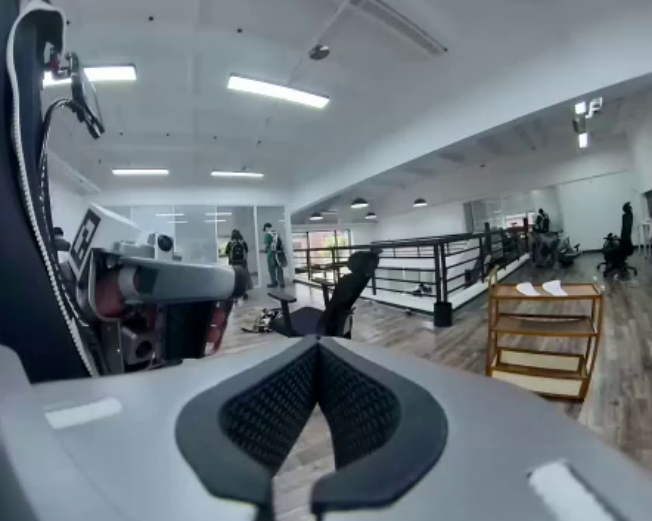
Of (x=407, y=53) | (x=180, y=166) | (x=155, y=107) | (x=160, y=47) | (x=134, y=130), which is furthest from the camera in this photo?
(x=180, y=166)

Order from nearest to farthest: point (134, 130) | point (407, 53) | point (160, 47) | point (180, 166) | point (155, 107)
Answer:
point (160, 47)
point (407, 53)
point (155, 107)
point (134, 130)
point (180, 166)

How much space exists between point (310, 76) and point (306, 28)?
0.858 metres

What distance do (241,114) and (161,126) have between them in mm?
1720

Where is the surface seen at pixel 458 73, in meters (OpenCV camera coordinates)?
(1.679, -2.247, 1.916)

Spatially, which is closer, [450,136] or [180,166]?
[450,136]

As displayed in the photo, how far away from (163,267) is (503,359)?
2062 mm

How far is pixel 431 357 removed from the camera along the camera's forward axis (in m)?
1.846

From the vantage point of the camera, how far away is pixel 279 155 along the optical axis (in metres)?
5.411

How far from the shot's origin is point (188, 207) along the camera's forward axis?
16.345ft

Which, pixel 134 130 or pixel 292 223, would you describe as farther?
pixel 292 223

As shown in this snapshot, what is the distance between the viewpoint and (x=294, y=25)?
1704 millimetres

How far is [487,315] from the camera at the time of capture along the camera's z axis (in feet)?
8.139

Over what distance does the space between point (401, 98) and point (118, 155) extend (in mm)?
6378

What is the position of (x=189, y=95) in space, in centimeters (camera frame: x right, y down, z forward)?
(-225.3, -262.1, 264.0)

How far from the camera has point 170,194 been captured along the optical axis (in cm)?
471.9

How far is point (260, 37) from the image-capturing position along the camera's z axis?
1.820 meters

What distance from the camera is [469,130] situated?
79.34 inches

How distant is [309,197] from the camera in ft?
18.526

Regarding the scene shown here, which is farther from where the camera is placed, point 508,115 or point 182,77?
point 182,77

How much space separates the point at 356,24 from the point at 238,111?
8.401ft

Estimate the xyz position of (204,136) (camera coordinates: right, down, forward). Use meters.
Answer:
(-2.693, -2.646, 3.995)

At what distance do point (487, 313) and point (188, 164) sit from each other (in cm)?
685.9
